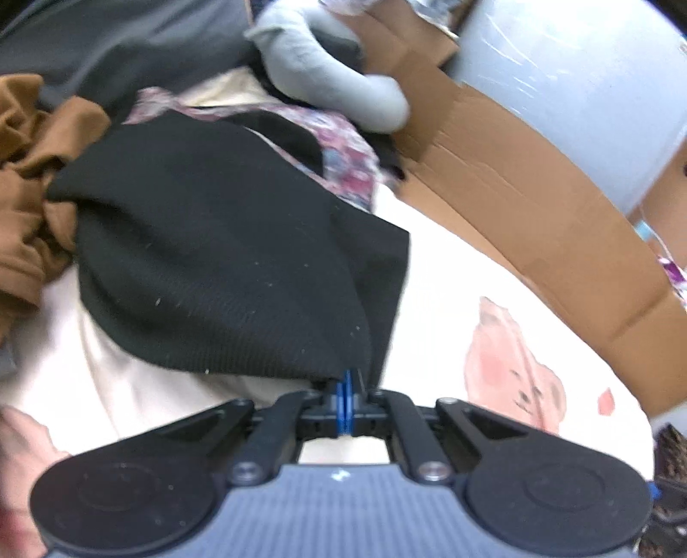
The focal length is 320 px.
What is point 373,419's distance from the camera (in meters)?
0.095

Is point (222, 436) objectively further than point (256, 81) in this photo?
No

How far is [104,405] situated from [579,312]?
665 millimetres

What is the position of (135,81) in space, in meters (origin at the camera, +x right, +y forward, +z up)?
(-0.259, 0.260, 0.279)

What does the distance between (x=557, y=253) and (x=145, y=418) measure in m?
0.607

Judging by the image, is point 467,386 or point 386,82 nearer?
point 467,386

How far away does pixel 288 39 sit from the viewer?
31.4 centimetres

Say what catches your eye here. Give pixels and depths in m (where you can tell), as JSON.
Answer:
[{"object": "black ribbed garment", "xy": [223, 258]}, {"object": "cream bear-print sheet", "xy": [434, 296], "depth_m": 0.348}]

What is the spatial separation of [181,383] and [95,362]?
7.0cm

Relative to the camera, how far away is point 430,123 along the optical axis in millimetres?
507

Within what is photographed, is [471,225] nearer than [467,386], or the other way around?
[467,386]

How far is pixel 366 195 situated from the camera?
1.210 feet

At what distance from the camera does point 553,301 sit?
484 mm

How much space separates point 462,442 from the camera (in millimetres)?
72

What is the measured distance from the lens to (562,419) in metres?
0.311

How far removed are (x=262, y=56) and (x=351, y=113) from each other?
0.163 metres

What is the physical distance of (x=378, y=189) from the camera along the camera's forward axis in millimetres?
421

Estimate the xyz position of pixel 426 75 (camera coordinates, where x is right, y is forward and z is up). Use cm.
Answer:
(15.5, 44.6, 41.0)
